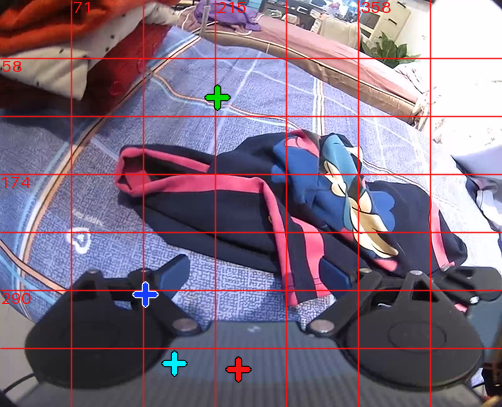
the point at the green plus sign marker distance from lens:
35.1 cm
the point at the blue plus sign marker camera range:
7.2 cm
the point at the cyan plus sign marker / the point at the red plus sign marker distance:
1.6 cm
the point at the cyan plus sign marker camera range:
4.4 cm
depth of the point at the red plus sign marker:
4.4 cm
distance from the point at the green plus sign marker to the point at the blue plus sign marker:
34.6 cm
